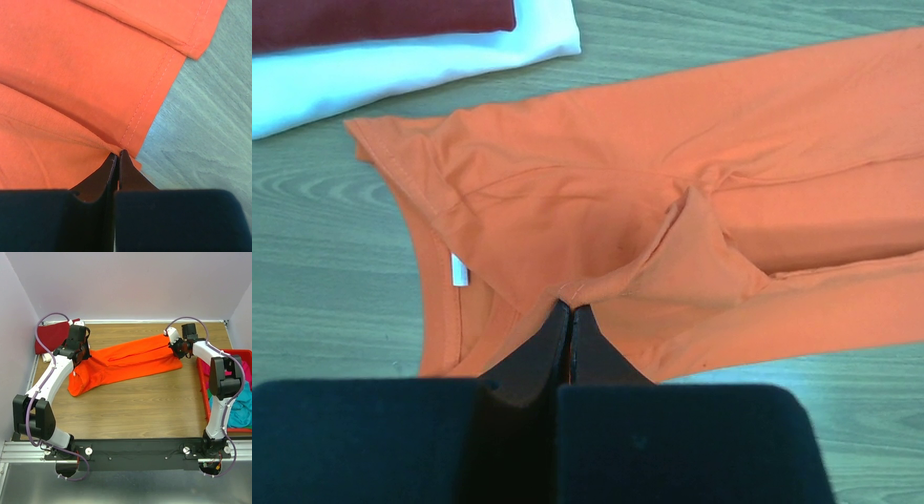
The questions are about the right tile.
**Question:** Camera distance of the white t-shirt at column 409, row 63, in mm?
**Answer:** 268

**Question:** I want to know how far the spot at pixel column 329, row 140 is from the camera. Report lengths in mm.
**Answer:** 297

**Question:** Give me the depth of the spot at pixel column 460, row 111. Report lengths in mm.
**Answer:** 297

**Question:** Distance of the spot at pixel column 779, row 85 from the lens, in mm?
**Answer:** 310

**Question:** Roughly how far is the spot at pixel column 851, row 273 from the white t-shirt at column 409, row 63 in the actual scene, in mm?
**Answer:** 348

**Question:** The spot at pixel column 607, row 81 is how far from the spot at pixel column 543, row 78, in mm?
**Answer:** 47

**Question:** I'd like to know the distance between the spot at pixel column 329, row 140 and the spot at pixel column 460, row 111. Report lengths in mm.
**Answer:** 99

